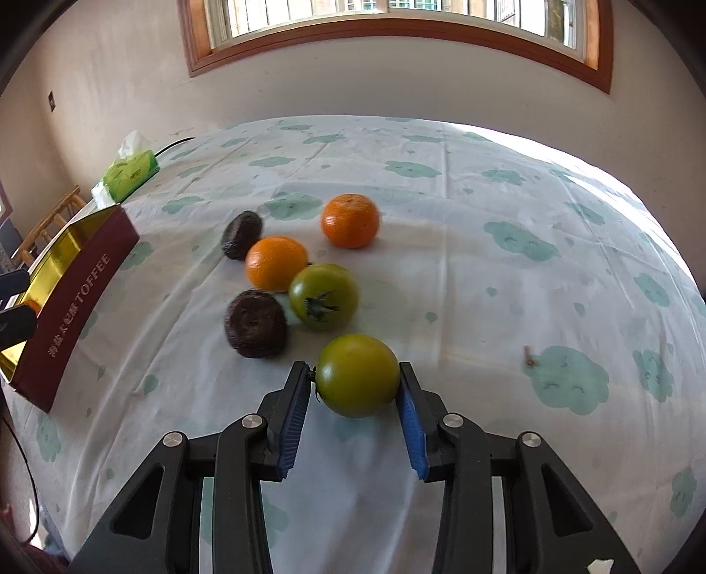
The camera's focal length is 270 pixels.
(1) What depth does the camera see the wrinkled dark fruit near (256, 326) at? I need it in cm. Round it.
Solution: 13 cm.
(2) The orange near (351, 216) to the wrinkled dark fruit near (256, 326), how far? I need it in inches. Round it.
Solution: 4 in.
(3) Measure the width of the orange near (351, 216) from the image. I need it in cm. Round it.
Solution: 4 cm.
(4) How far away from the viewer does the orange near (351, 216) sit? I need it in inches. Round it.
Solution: 7 in.
